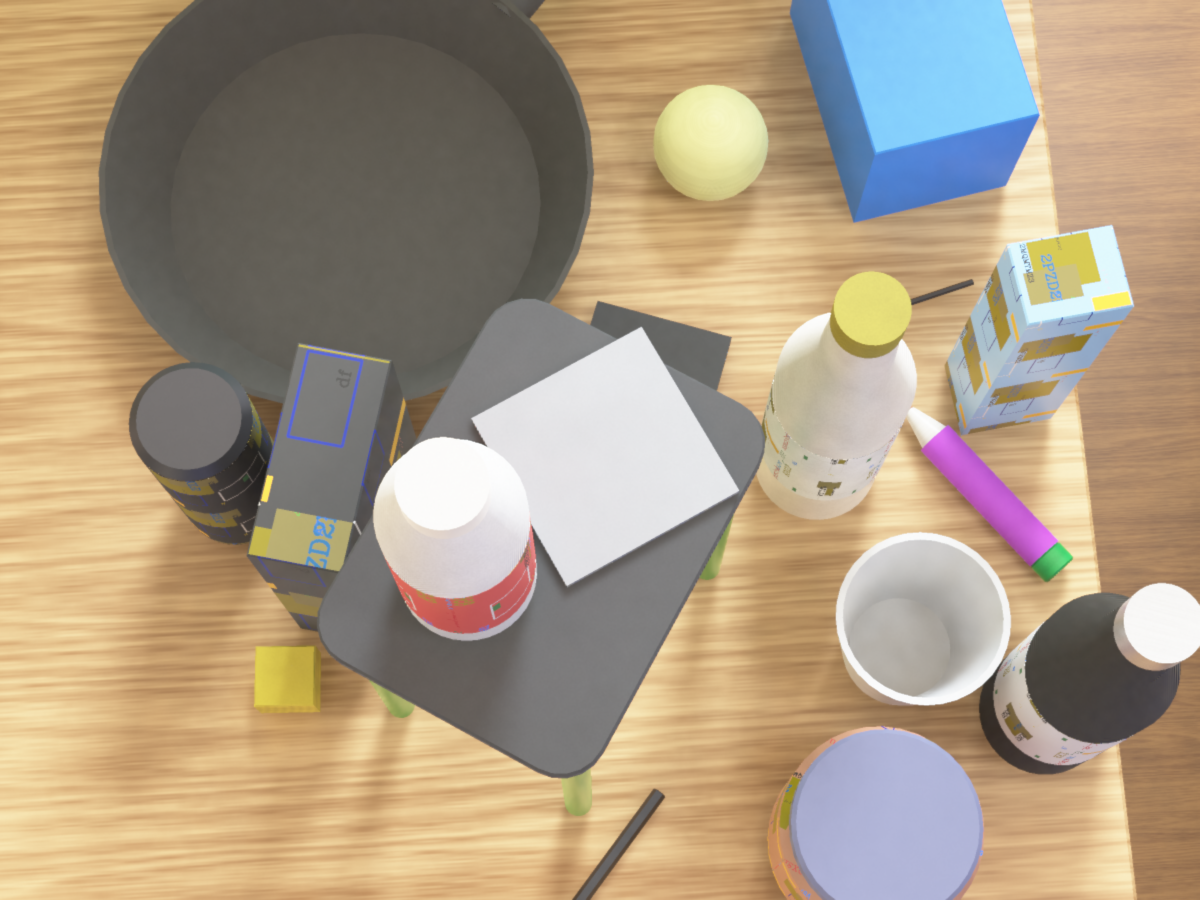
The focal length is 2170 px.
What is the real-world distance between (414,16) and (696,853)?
1.447 ft

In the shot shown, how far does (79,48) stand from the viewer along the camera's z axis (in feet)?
3.667

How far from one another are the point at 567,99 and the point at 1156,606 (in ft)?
1.352

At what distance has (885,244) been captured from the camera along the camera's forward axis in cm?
109.0

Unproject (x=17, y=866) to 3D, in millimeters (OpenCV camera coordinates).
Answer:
(-271, 194, 1011)

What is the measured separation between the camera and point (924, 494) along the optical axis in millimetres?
1057

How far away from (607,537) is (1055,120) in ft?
4.193

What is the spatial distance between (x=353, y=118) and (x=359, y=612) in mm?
372

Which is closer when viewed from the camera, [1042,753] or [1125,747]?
[1042,753]

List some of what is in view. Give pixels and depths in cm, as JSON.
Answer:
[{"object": "can", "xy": [203, 447], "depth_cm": 92.4}, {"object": "ball", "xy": [710, 142], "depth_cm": 104.5}]

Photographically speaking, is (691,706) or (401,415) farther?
(691,706)

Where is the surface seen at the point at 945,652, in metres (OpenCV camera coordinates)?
(0.164, 0.096, 1.033)

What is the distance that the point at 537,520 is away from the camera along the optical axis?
0.818 meters

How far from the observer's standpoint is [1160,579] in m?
1.870

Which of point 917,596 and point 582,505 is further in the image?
point 917,596

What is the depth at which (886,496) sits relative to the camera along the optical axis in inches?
41.59

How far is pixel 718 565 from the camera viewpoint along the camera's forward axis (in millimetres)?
1021

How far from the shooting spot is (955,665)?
101.6cm
